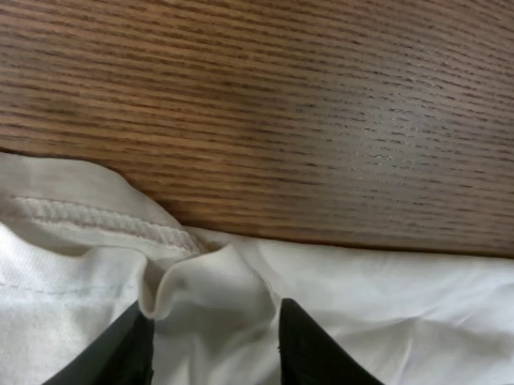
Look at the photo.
Distance of the white cloth at (x=27, y=245) from the gripper fingertips? Use centimeters. Reply in plain English.
The gap from the gripper tips to the white cloth at (x=27, y=245) is around 5.3 cm.

